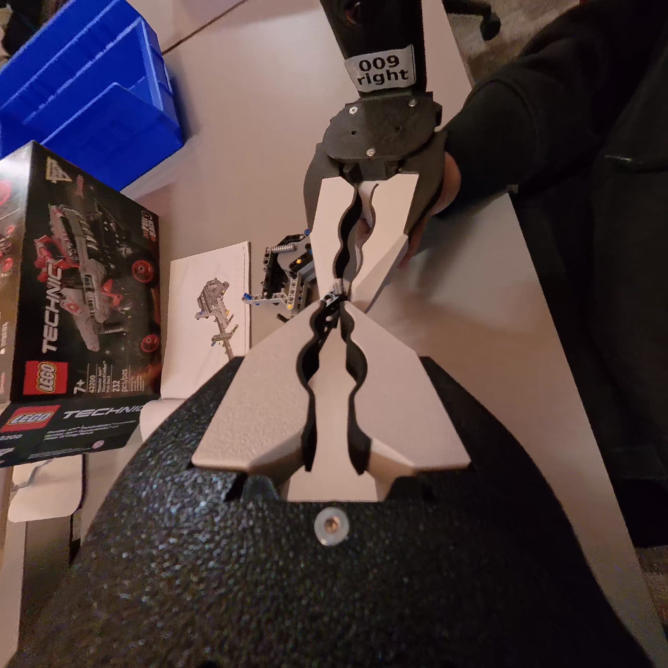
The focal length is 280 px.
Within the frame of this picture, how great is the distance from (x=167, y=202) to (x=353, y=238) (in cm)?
35.3

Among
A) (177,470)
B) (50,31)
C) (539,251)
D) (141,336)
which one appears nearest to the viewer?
(177,470)

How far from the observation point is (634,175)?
0.17m

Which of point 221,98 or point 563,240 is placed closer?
point 563,240

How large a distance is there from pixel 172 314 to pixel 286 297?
7.36 inches

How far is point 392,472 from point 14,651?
0.66m

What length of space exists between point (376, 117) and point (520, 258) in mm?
172

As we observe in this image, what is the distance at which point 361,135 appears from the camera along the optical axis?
186 millimetres

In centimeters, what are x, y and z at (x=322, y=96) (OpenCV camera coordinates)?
(-1.4, -29.9, 35.3)

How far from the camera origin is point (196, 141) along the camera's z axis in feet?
1.36

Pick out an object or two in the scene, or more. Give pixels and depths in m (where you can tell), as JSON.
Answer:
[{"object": "pale grey counter", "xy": [260, 108], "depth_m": 0.383}, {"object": "grey-black partly built model", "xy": [285, 275]}, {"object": "dark cardboard set box", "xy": [83, 275], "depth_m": 0.299}, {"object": "table", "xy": [452, 325], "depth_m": 0.262}]

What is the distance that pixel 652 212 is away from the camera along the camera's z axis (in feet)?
0.55

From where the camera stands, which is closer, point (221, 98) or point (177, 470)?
point (177, 470)

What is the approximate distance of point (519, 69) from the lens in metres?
0.21

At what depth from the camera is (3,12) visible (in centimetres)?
208.0

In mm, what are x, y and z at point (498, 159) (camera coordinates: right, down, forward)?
(134, -142, 229)

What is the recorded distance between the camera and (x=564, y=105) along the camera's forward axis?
211mm

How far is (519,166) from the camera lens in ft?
0.77
